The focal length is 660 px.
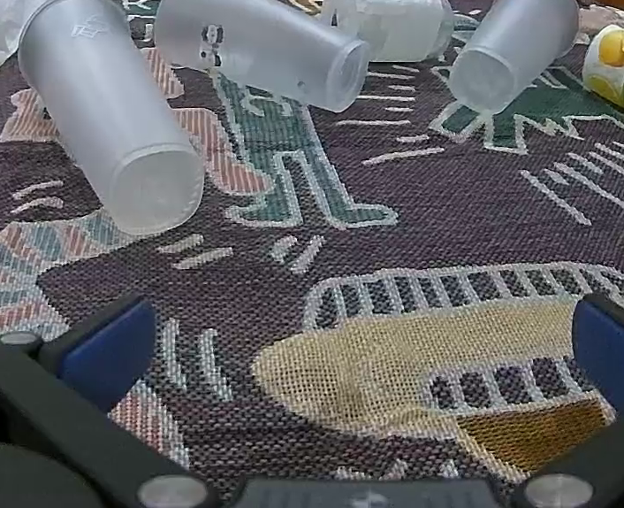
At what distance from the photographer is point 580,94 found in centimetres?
51.5

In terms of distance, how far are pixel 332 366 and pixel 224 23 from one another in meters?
0.278

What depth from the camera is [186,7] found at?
454mm

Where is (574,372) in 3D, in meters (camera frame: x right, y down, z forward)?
(0.120, 0.058, 0.288)

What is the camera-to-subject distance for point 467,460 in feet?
0.817

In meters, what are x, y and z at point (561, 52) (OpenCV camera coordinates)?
(0.216, -0.170, 0.522)

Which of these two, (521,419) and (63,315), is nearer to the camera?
(521,419)

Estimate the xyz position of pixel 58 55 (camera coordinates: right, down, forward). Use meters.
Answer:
(-0.159, -0.117, 0.373)

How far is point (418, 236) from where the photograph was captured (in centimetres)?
36.3

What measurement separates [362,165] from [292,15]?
127 millimetres

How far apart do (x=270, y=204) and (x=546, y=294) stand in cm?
16.2

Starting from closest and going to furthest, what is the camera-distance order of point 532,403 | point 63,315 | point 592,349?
point 592,349, point 532,403, point 63,315

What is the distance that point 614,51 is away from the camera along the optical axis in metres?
0.474

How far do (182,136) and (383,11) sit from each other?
246 millimetres

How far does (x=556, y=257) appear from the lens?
0.349m

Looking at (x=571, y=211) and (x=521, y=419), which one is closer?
(x=521, y=419)

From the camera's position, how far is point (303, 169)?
0.407m

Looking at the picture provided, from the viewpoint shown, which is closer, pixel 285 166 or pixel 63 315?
pixel 63 315

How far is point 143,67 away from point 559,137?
29.5cm

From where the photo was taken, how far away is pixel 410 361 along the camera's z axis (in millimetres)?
289

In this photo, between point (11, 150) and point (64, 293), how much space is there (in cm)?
14.7

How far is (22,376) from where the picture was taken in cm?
8.6

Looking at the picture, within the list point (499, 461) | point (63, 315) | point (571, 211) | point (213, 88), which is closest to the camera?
point (499, 461)
